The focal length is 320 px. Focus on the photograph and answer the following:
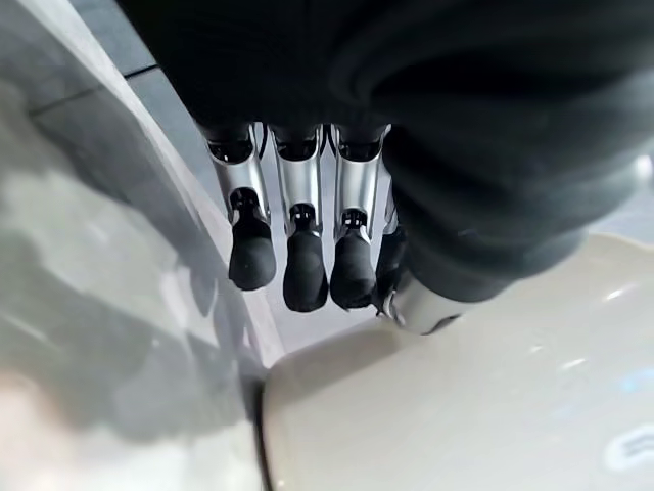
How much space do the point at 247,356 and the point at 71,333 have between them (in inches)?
4.13

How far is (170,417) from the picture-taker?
7.4 cm

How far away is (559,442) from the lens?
0.12 m

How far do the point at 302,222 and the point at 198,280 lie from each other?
5.2 centimetres

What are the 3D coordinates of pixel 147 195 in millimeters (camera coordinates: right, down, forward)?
(-61, -23, 106)

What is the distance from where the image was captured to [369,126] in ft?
0.27

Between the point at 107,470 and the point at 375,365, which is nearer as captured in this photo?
the point at 107,470

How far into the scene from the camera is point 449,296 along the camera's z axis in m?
0.09

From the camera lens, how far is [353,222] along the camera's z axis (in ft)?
0.46

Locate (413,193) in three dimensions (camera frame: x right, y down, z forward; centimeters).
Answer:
(1.7, -1.5, 6.8)

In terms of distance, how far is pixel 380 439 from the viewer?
0.13 metres

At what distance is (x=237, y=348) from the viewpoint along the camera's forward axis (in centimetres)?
14.3

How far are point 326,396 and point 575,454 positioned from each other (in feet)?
0.31

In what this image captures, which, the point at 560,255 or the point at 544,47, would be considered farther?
the point at 560,255

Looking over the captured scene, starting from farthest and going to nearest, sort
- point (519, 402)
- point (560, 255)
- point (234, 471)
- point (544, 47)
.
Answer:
point (519, 402) → point (234, 471) → point (560, 255) → point (544, 47)

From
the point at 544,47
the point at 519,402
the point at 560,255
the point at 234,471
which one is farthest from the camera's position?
the point at 519,402

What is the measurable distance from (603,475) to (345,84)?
155 millimetres

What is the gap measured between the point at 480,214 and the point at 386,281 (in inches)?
2.70

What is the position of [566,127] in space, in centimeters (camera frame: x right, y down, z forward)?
(3.1, -1.8, 4.3)

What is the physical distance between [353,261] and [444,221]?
0.222ft

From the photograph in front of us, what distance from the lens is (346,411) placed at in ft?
0.41

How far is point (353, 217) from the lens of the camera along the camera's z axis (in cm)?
13.8

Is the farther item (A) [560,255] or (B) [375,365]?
(B) [375,365]
